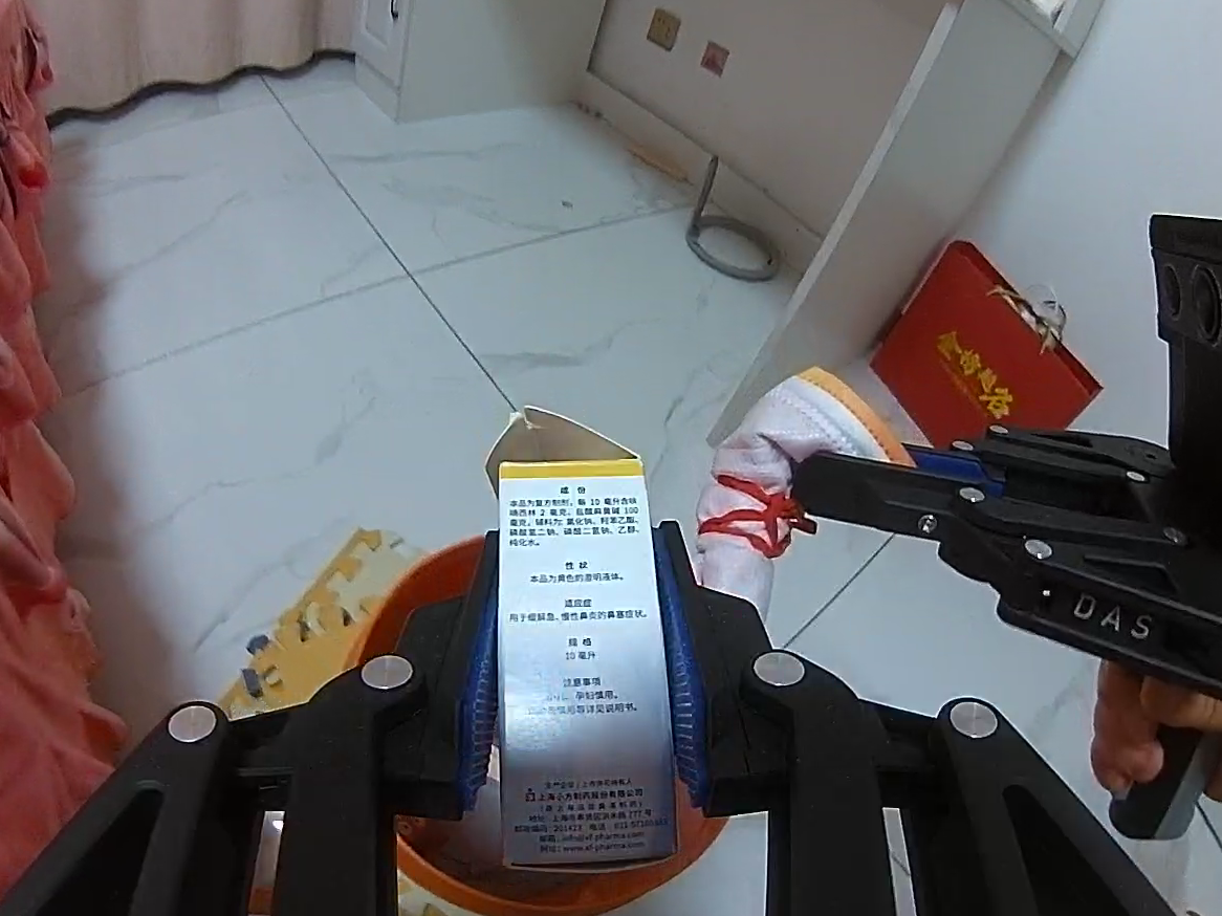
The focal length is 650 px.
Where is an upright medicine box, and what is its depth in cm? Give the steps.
Position in the image: (584, 655)
Edge pixels: (497, 641), (663, 635)
Span in pixels = √((663 - 497)² + (641 - 635)²) = 166 px
Physical span ≈ 2.5 cm
Depth = focal length · physical span / span in pixels = 650 · 2.5 / 166 = 9.8 cm
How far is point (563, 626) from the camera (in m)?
0.093
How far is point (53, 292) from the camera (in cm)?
81.6
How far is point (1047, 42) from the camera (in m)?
0.626
